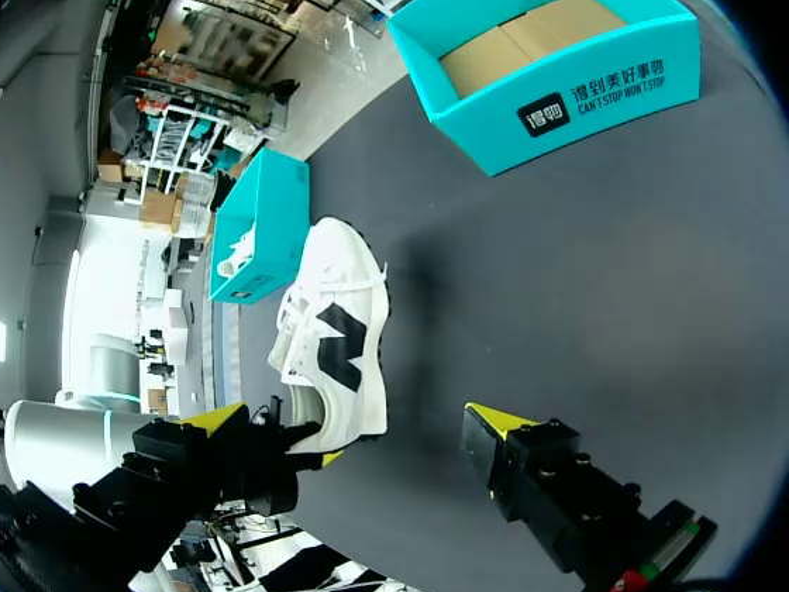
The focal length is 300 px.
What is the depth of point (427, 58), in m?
0.354
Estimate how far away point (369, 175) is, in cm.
52.8
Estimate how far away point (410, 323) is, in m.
0.430
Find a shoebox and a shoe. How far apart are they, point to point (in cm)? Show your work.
Shoebox: pixel (512, 81), depth ≈ 18.7 cm
Shoe: pixel (333, 312), depth ≈ 32.6 cm
Gap across the image ≈ 27.2 cm
Depth gap = 32.6 - 18.7 = 13.9 cm
Straight-line distance = √(gap across the image² + depth gap²) = √(27.2² + 13.9²) = 30.5 cm
